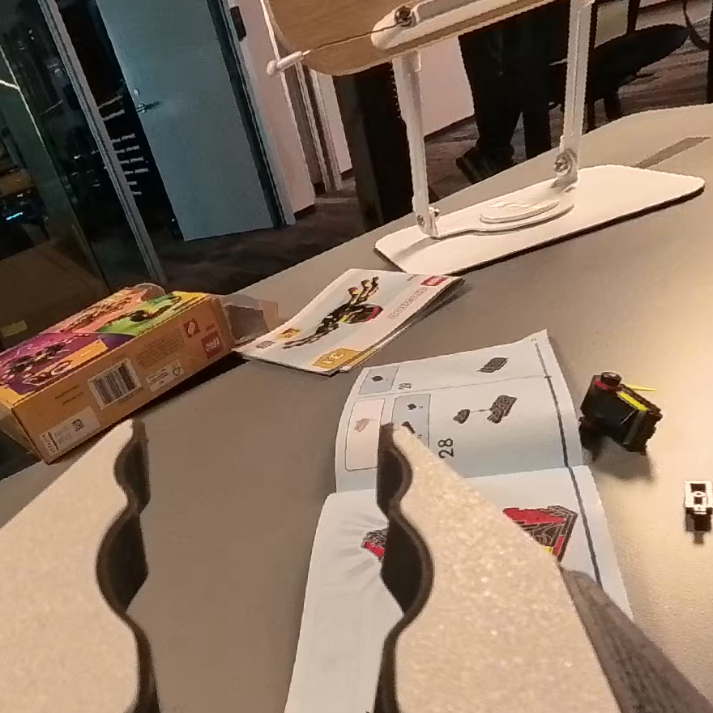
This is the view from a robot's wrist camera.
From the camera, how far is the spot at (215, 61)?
Its depth is about 4277mm.

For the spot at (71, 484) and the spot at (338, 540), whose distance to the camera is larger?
The spot at (338, 540).

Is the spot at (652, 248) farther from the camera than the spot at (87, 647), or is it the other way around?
The spot at (652, 248), by depth.

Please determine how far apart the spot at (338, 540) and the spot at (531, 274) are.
Best guess: 298mm.

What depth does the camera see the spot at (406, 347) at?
The spot at (406, 347) sits about 429mm away.

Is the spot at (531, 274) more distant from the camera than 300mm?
yes

